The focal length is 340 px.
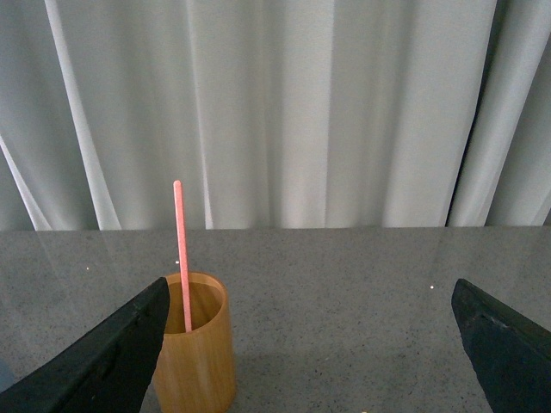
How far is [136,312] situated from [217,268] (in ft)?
1.539

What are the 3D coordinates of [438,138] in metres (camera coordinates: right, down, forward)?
(0.266, -0.119, 0.558)

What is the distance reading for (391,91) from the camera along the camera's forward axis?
0.537 metres

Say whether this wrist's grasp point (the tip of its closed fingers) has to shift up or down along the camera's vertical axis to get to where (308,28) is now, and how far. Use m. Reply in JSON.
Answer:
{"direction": "up", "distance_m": 0.274}

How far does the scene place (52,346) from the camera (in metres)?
0.418

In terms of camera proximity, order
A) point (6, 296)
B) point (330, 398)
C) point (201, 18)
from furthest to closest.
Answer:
point (6, 296) > point (201, 18) > point (330, 398)

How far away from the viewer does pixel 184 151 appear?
1.962 ft

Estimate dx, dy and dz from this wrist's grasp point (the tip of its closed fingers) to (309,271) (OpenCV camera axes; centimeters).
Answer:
(4.4, 7.2, 43.5)

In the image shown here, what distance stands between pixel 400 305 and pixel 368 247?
138mm

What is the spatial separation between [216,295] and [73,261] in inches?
14.34

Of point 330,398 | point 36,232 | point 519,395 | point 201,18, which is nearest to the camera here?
point 519,395

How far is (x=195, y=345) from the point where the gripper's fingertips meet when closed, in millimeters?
207

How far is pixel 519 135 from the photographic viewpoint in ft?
1.873

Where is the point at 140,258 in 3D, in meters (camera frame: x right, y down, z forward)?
(-0.223, 0.079, 0.564)

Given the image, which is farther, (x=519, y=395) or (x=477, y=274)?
(x=477, y=274)

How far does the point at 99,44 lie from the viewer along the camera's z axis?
47.4 centimetres

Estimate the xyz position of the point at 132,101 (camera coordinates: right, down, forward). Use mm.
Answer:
(-224, -171, 530)

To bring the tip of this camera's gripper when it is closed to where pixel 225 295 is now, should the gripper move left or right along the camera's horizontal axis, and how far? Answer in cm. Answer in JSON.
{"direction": "left", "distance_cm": 5.2}

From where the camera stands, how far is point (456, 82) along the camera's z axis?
51.2 centimetres

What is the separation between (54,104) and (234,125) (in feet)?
0.973

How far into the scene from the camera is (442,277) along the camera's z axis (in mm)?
521

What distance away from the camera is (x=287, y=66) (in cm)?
50.9

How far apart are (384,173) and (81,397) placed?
60.4 centimetres

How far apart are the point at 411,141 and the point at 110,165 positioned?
50.0cm

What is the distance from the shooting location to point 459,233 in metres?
0.623

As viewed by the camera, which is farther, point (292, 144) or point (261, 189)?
point (261, 189)
